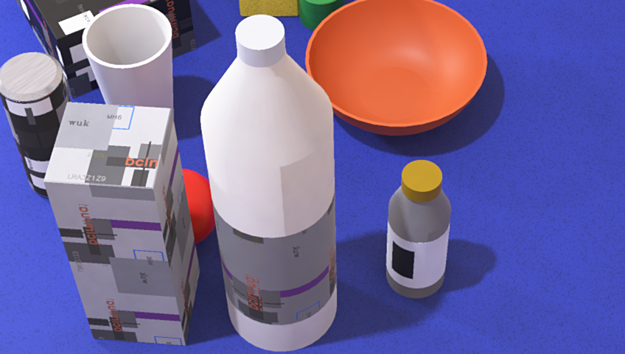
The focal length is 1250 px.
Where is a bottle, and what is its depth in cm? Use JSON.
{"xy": [273, 191], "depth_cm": 81.9}
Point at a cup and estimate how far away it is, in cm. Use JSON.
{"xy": [130, 46], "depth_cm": 109.4}
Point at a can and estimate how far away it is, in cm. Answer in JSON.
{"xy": [34, 110], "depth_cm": 98.8}
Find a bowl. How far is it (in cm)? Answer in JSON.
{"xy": [396, 64], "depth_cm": 116.4}
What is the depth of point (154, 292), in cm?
92.9
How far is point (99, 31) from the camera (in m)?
1.065
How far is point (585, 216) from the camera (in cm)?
105.6
